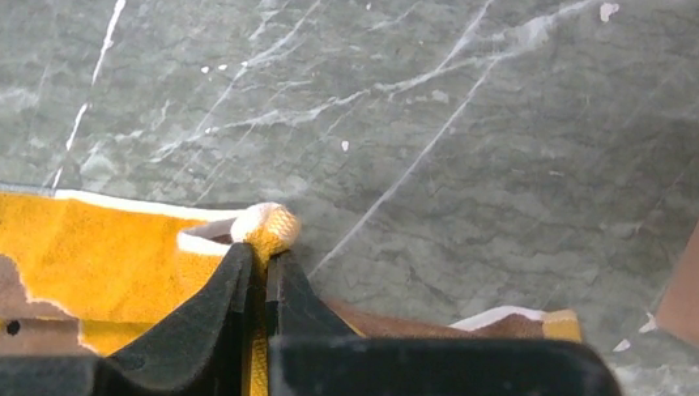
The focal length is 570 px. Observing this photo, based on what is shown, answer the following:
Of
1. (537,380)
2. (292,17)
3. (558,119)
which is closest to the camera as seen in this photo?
(537,380)

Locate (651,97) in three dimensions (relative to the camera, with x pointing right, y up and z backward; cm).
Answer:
(13.9, 4.7, -27.8)

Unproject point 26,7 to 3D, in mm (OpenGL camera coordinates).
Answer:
(-207, 123, -341)

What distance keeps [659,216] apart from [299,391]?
0.281 meters

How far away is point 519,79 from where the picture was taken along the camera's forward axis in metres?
0.288

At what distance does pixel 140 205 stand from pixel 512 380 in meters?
0.312

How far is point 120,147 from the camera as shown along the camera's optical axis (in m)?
0.323

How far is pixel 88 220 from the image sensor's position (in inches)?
12.57

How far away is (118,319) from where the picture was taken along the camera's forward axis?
301mm

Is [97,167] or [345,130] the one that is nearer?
[345,130]

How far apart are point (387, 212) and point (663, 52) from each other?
0.485 ft

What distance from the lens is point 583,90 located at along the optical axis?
0.283m

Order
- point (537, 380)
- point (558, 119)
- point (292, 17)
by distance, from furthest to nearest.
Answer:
point (292, 17), point (558, 119), point (537, 380)

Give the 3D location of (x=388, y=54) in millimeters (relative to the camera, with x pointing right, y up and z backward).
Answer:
(20, 75, -300)

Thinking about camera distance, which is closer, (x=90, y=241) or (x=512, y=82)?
(x=512, y=82)

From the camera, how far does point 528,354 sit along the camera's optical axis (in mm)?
36

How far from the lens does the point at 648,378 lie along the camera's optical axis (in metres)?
0.271

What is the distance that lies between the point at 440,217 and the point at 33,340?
24.7cm

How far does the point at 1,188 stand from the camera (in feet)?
1.098

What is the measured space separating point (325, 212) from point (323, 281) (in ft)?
0.119

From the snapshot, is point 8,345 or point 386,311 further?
point 8,345

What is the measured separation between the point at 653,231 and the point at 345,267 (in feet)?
0.473

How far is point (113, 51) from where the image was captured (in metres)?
0.328
